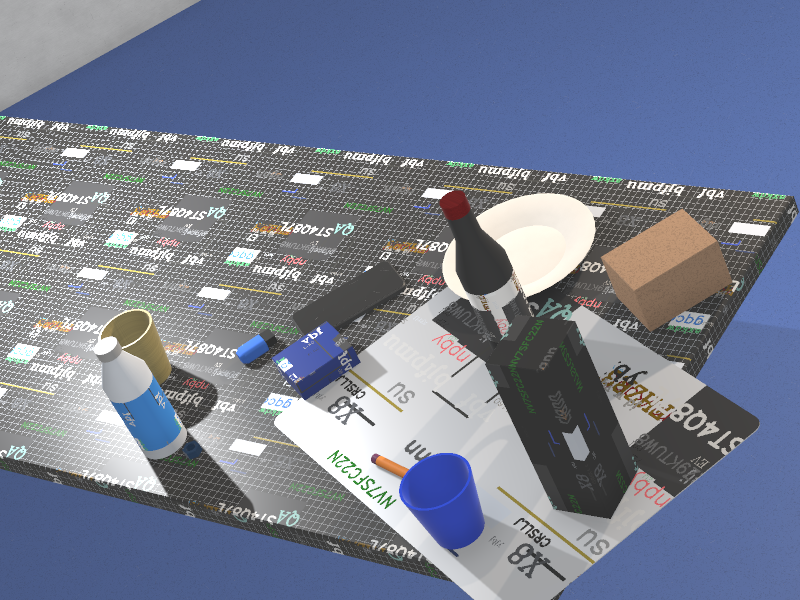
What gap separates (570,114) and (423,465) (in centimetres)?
186.4

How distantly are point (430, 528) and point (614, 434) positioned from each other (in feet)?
0.715

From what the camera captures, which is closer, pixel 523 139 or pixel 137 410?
pixel 137 410

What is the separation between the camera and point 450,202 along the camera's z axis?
2339 mm

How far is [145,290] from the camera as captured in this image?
9.342ft

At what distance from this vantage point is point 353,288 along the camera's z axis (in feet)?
8.760

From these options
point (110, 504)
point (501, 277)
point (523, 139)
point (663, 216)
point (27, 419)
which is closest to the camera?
point (501, 277)

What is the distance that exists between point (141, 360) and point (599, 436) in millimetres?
611

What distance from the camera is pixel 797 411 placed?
10.698ft

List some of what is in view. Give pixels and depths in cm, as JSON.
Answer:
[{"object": "nut", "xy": [192, 449], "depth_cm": 256.4}]

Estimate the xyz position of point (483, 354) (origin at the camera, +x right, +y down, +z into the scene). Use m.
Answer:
(0.097, 0.063, 2.497)

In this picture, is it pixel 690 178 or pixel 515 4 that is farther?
pixel 515 4

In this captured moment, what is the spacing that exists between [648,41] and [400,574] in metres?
1.321

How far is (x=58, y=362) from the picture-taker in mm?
2798

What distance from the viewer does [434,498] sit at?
2.303m

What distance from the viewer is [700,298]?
2.425m

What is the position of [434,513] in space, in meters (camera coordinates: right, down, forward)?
(0.036, 0.221, 2.228)

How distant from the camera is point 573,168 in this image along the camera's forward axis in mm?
3921
